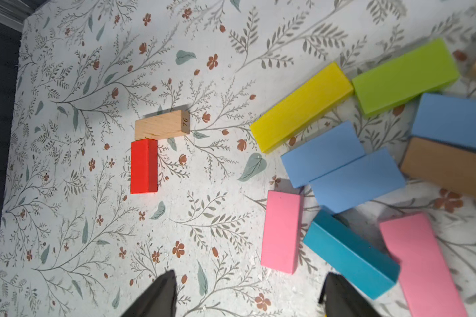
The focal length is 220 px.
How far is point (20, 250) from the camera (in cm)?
39.3
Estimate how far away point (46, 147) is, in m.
0.394
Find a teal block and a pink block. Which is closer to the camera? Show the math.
Teal block: at (350, 253), depth ≈ 15.0 cm
Pink block: at (281, 231), depth ≈ 18.6 cm
Depths: 15.0 < 18.6
Closer: teal block
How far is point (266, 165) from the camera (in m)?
0.213
